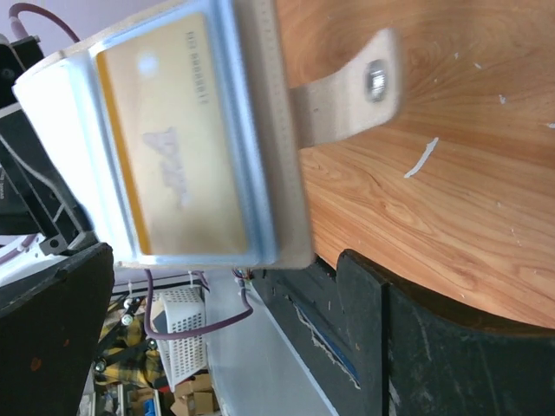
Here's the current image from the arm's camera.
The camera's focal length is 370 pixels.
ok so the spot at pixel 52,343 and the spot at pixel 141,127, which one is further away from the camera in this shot That's the spot at pixel 141,127.
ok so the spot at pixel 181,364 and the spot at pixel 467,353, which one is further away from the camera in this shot That's the spot at pixel 181,364.
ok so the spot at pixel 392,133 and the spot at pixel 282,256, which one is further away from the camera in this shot That's the spot at pixel 392,133.
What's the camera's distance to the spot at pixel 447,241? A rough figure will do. Estimated at 211 mm.
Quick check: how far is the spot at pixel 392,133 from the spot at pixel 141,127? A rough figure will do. About 159 mm apart.
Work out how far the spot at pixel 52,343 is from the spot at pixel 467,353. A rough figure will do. Around 96 mm, point to point.
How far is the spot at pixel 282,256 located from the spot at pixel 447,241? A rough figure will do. 115 mm
